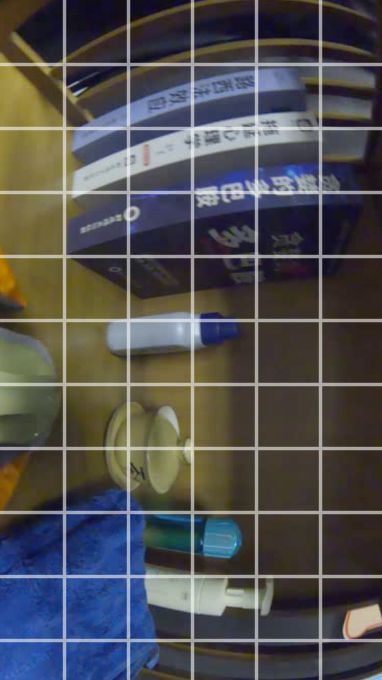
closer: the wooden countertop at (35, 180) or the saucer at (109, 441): The wooden countertop.
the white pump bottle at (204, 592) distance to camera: 257 millimetres.
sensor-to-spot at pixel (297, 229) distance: 237 millimetres.
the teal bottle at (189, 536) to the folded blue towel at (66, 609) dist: 155 millimetres.
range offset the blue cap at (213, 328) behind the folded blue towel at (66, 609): 165 millimetres.
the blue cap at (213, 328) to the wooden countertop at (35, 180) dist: 215 millimetres.
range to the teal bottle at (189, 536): 265 millimetres.
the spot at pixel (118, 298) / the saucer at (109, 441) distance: 153 millimetres.
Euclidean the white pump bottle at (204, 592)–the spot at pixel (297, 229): 334 millimetres.
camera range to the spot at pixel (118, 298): 352 millimetres.
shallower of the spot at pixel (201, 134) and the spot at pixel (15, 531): The spot at pixel (15, 531).
